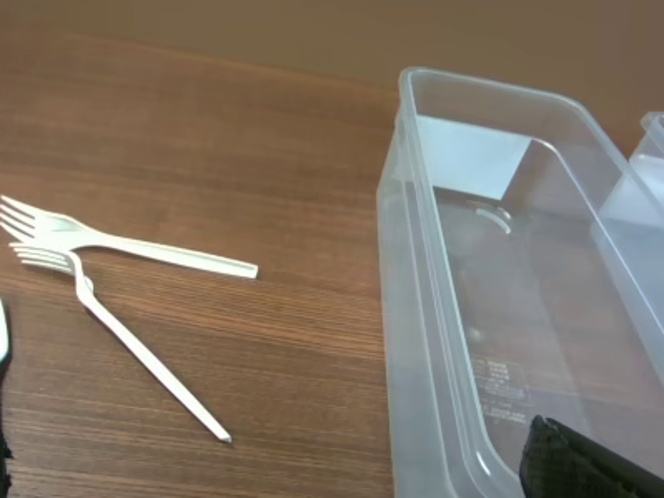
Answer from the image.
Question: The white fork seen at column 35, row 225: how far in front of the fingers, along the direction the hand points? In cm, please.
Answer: About 25 cm along the axis.

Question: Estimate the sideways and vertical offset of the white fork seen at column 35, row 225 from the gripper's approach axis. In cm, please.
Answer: The gripper should go 15 cm left and 6 cm down.

